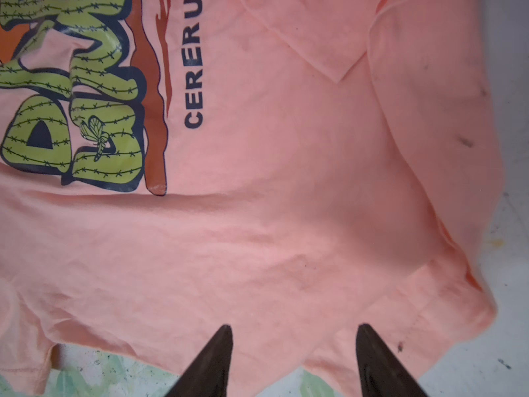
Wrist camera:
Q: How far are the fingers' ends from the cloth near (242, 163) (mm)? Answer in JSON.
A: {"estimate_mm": 112}
